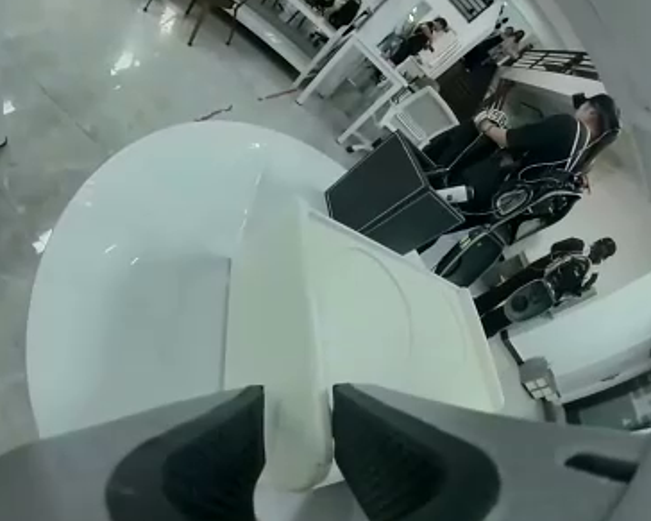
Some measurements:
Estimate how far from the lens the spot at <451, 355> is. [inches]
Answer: 7.0
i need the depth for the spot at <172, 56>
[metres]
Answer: 1.318
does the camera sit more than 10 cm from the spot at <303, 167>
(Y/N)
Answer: Y
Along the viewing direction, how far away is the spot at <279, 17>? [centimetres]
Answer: 246.8
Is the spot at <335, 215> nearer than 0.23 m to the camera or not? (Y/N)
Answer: N
